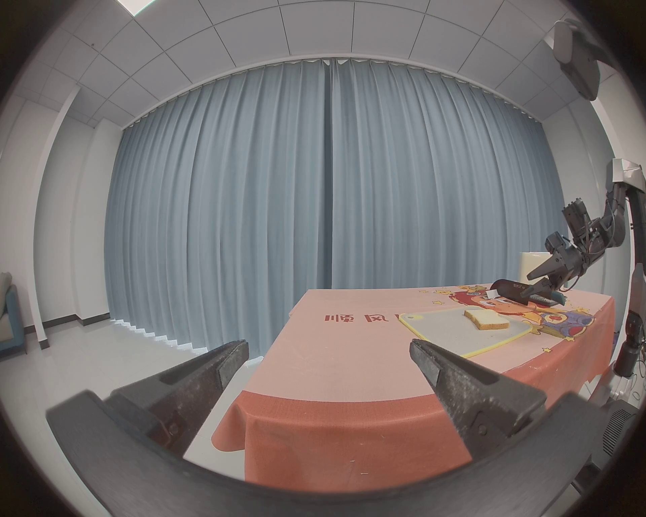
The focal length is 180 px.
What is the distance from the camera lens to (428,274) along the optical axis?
116.3cm

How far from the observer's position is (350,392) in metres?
0.159

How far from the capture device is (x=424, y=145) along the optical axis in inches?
44.71

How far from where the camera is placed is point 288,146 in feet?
3.833

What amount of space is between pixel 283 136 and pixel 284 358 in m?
1.472

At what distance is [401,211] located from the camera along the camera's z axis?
1.164m

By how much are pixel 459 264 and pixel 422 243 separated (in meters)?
0.366

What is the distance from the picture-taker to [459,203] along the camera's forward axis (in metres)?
1.121

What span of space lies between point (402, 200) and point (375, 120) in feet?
2.306

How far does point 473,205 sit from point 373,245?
935 millimetres

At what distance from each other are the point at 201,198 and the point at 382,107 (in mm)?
1672

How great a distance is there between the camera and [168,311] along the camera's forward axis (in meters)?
1.265

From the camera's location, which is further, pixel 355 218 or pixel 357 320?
pixel 355 218

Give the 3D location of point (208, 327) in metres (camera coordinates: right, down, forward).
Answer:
(-0.981, 0.585, 1.251)

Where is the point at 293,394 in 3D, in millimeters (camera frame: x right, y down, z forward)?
(-33, 146, 156)

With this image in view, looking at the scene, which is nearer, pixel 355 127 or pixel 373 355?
pixel 373 355

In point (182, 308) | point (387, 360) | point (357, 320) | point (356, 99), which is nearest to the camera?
point (387, 360)

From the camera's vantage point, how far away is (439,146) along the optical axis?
3.706 ft

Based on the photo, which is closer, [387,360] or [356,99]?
[387,360]

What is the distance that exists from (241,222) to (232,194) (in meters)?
0.248

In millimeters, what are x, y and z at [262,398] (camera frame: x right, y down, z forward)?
(-64, 146, 146)

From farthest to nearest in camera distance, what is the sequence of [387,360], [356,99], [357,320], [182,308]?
[182,308] → [356,99] → [357,320] → [387,360]

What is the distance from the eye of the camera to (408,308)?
43.8cm
